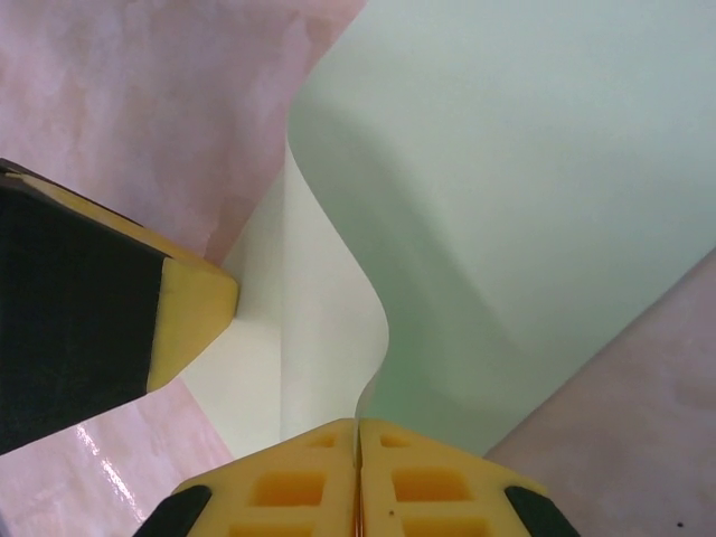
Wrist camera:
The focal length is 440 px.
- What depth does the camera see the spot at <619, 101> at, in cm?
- about 8.9 centimeters
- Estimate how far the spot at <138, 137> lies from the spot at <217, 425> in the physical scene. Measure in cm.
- about 11.1 centimeters
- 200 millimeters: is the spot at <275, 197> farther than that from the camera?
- no
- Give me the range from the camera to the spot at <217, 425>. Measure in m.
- about 0.147 meters
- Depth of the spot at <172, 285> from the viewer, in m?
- about 0.103 meters
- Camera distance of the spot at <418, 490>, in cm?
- about 7.1 centimeters
